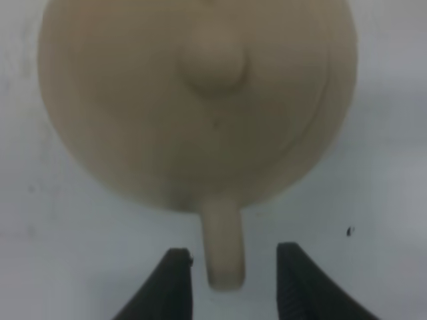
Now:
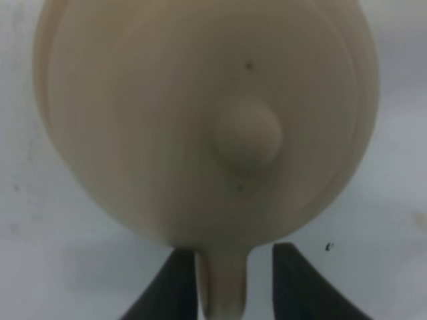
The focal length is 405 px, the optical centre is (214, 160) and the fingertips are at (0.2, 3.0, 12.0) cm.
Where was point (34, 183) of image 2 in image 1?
[47, 183]
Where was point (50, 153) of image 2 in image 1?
[59, 151]
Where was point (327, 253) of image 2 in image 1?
[348, 239]
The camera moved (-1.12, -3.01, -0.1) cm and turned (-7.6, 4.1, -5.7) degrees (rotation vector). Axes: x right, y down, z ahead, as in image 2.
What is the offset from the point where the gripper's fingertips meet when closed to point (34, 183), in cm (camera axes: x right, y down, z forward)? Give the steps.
Match in image 1: (47, 183)
Lens distortion: small
Without the rotation = (47, 183) rotated by (7.6, -4.1, 5.7) degrees = (12, 110)
Disparity in y = 110 - 183 = -73 px
Pixels from centre = 110 - 160 = -50 px
Depth = (focal length × move down - pixels from centre × move ahead) / disparity = (405 × (-3.01) - (-50) × (-0.1)) / (-73) = (-1219.05 - 5) / (-73) = -1224.05 / (-73) = 16.8 cm
Right of the camera = (x - centre x) × depth / focal length = (34 - 214) × 16.8 / 405 = -7.5 cm
Down from the camera = (y - centre y) × depth / focal length = (183 - 160) × 16.8 / 405 = 1.0 cm
Offset = (right, down, depth) - fingertips = (-7.5, 1.0, 16.8) - (0.2, 3.0, 12.0) = (-7.7, -2.0, 4.8) cm
Between the fingers? no
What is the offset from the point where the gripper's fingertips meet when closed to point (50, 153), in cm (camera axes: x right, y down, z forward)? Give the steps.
Match in image 1: (59, 151)
Lens distortion: small
Without the rotation = (59, 151) rotated by (7.6, -4.1, 5.7) degrees = (27, 78)
Disparity in y = 78 - 153 = -75 px
Pixels from centre = 78 - 160 = -82 px
Depth = (focal length × move down - pixels from centre × move ahead) / disparity = (405 × (-3.01) - (-82) × (-0.1)) / (-75) = (-1219.05 - 8.2) / (-75) = -1227.25 / (-75) = 16.4 cm
Right of the camera = (x - centre x) × depth / focal length = (50 - 214) × 16.4 / 405 = -6.6 cm
Down from the camera = (y - centre y) × depth / focal length = (153 - 160) × 16.4 / 405 = -0.3 cm
Offset = (right, down, depth) - fingertips = (-6.6, -0.3, 16.4) - (0.2, 3.0, 12.0) = (-6.8, -3.3, 4.4) cm
Between the fingers? no
